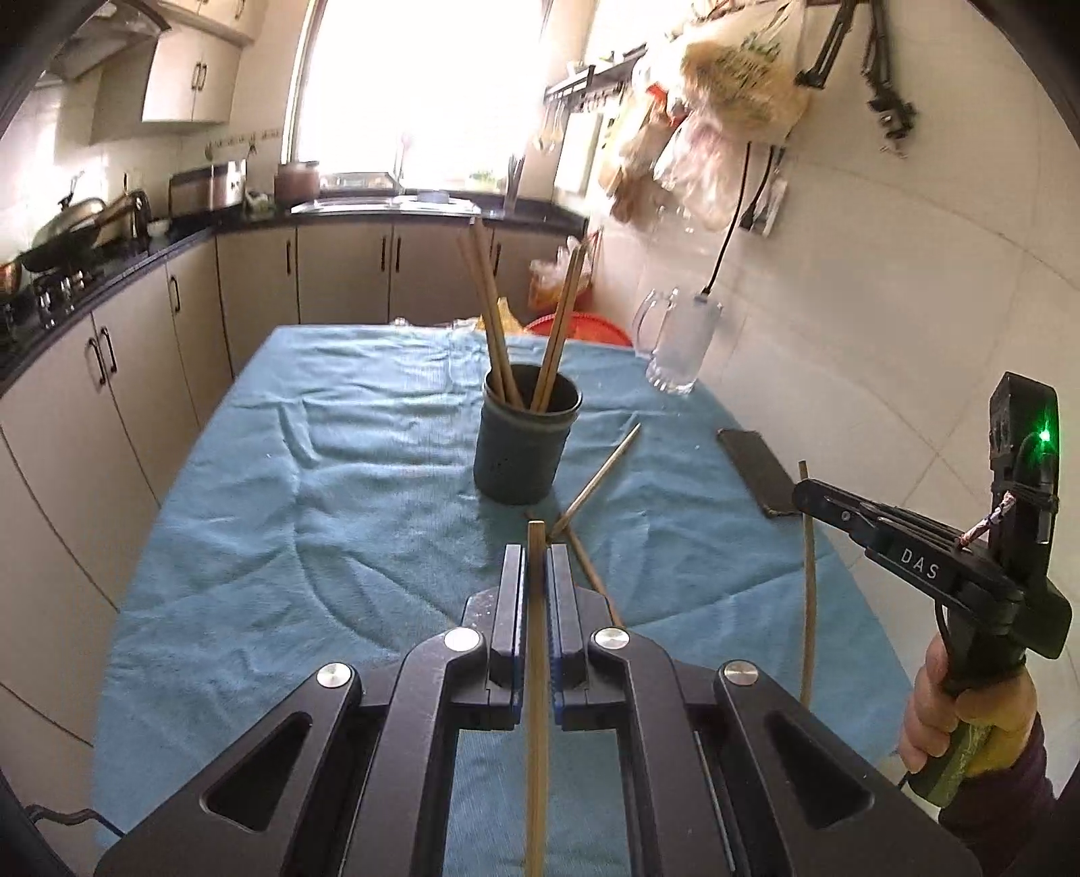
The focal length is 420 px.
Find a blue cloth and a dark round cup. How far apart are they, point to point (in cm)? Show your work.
Blue cloth: pixel (324, 525), depth ~ 30.3 cm
Dark round cup: pixel (519, 446), depth ~ 32.8 cm
Difference across the image ~ 17.2 cm
Depth difference = 32.8 - 30.3 = 2.5 cm
Distance = sqrt(difference across the image**2 + depth difference**2) = sqrt(17.2**2 + 2.5**2) = 17.4 cm
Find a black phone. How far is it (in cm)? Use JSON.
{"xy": [770, 485], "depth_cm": 46.2}
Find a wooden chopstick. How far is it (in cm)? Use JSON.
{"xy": [594, 482], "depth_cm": 40.8}
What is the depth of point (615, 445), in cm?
47.4
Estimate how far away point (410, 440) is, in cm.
40.9
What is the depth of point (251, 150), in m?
1.210
